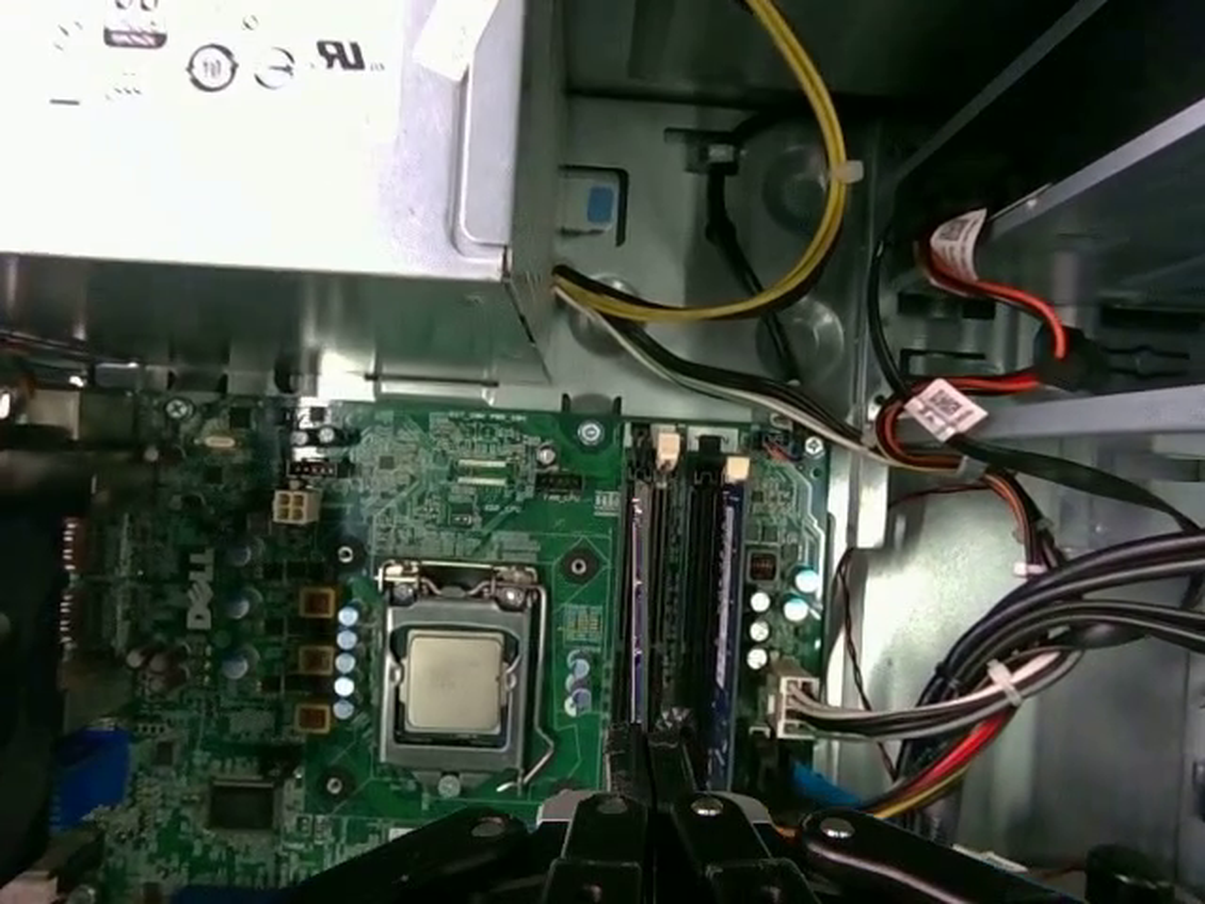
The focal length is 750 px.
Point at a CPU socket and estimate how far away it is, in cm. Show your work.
Position in the image: (462, 658)
Edges: (463, 564), (463, 774)
Size in the image = 774 - 564 = 210 px
Actual size ≈ 6.7 cm
Distance = focal length * actual size / size in the image = 750 * 6.7 / 210 = 23.9 cm
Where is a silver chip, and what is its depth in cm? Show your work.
Position in the image: (449, 692)
Edges: (450, 733), (453, 633)
Size in the image = sqrt((453 - 450)^2 + (733 - 633)^2) = 100 px
Actual size ≈ 3.2 cm
Distance = focal length * actual size / size in the image = 750 * 3.2 / 100 = 24.0 cm
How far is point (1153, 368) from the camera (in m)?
0.252
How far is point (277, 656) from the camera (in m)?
0.240
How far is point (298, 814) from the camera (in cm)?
24.0
